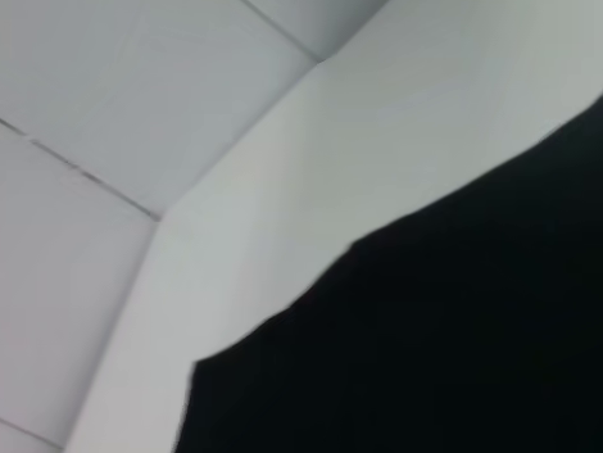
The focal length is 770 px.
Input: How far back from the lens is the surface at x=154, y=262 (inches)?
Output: Looks like 47.7 inches.
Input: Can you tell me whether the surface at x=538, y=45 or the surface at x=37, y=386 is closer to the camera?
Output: The surface at x=538, y=45 is nearer.
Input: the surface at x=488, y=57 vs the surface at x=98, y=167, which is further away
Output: That's the surface at x=98, y=167.
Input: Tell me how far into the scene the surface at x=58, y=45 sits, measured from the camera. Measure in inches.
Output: It's 42.1 inches away.
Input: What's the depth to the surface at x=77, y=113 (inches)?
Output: That's 45.7 inches.
